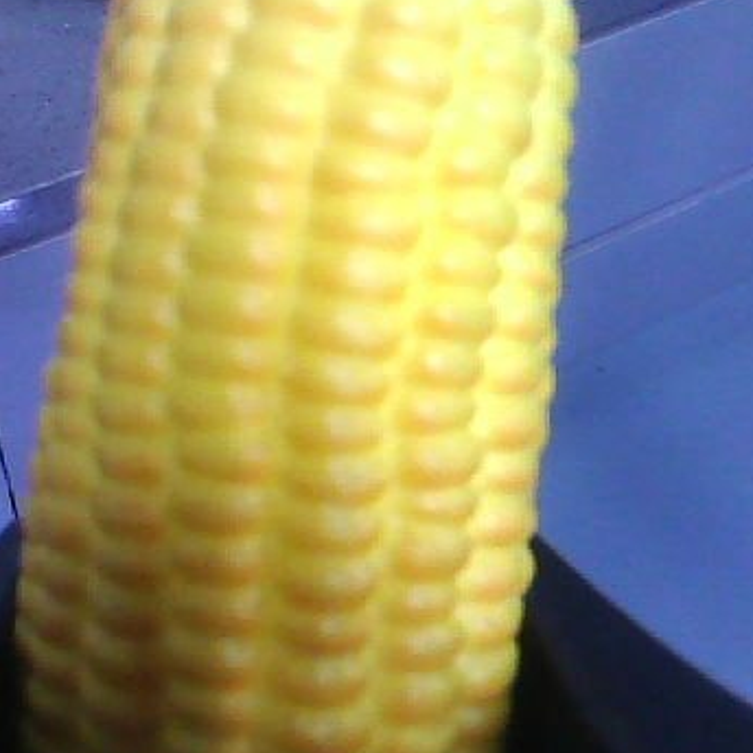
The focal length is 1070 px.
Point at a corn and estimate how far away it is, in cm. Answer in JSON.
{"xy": [281, 522], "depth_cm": 8.4}
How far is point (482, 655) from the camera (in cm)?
9.3
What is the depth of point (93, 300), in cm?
9.1
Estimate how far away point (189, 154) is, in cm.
8.8
